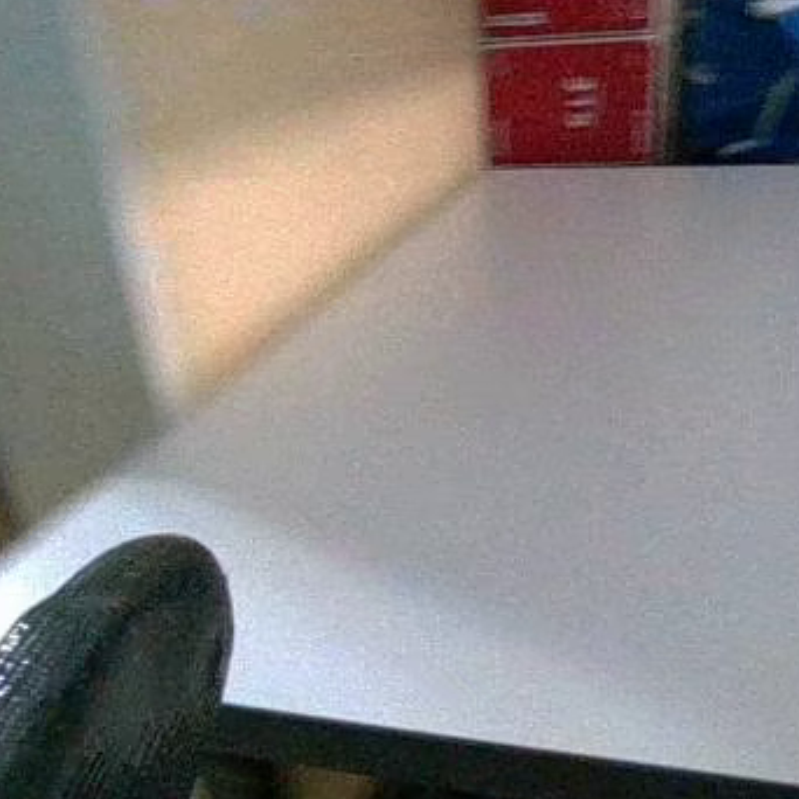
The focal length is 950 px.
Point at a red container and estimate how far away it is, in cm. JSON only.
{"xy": [568, 101], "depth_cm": 81.2}
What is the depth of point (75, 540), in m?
0.29
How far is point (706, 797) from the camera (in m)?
0.19
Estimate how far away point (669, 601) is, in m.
0.24
